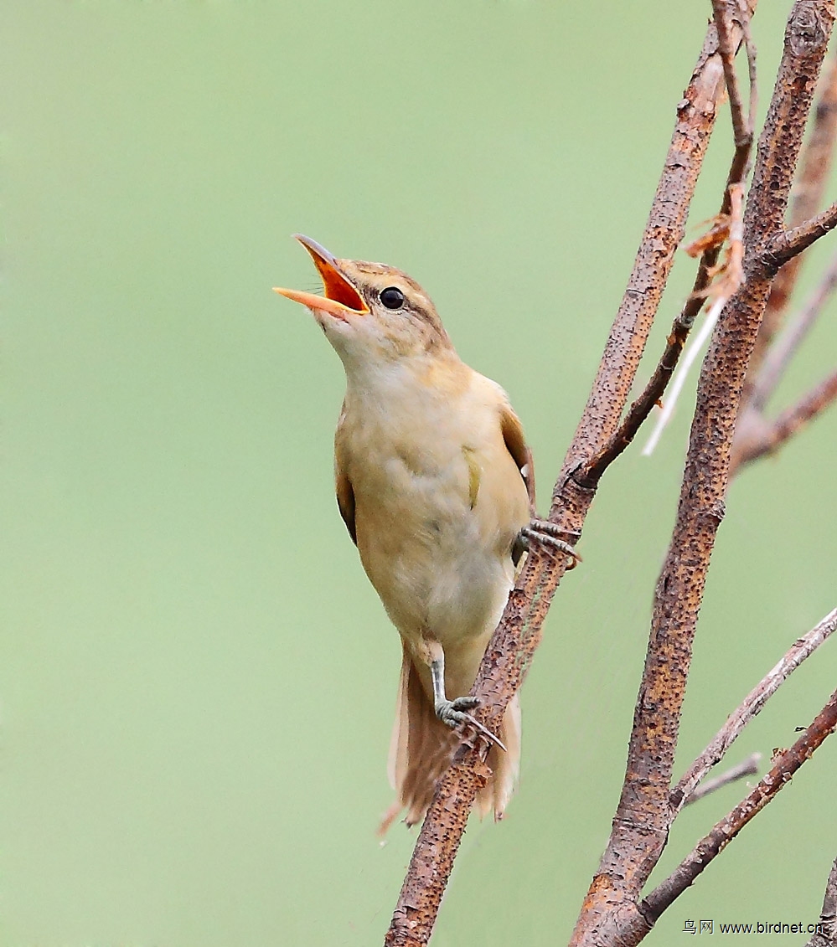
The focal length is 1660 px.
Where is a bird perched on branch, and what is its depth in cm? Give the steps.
Position in the image: (427, 510)
Endpoints: (380, 263), (480, 808)
Span in pixels = √((480 − 380)² + (808 − 263)²) = 554 px
Real span ≈ 15.5 cm
Distance from the camera = focal length × real span ÷ span in pixels = 1660 × 15.5 ÷ 554 = 46.4 cm
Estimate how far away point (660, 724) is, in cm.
33.8
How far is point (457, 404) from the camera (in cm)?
46.3
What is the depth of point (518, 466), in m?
0.480
